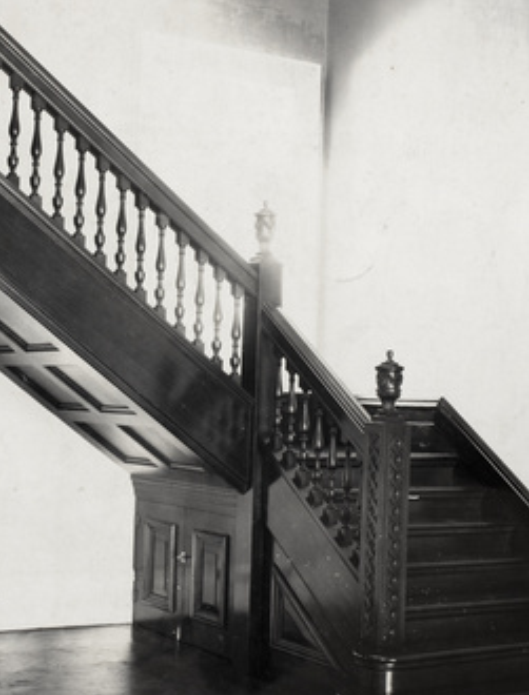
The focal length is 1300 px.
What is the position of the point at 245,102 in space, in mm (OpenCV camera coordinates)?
(-123, -1579, 8389)

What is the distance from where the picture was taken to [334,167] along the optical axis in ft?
28.4

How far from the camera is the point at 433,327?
25.5 ft

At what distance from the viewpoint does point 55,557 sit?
7.67m

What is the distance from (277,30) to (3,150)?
2129 mm

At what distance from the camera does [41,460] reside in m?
7.59

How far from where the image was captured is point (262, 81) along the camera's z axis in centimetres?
847

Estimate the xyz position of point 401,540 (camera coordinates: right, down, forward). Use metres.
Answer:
(0.61, 0.86, 5.86)

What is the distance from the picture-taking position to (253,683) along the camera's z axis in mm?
6319

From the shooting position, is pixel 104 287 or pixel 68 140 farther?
pixel 68 140

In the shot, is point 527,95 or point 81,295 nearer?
point 81,295

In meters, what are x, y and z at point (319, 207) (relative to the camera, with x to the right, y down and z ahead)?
(0.36, -0.93, 8.71)

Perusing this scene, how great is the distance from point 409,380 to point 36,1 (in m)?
3.18

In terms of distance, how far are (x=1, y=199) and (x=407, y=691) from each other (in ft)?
9.31

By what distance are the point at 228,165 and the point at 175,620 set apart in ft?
9.45

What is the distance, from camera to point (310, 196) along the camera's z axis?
8.68 m

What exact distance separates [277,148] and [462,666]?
151 inches

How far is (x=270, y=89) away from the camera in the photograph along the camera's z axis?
8506mm

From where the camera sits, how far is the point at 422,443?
7373mm

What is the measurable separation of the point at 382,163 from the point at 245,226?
0.95m
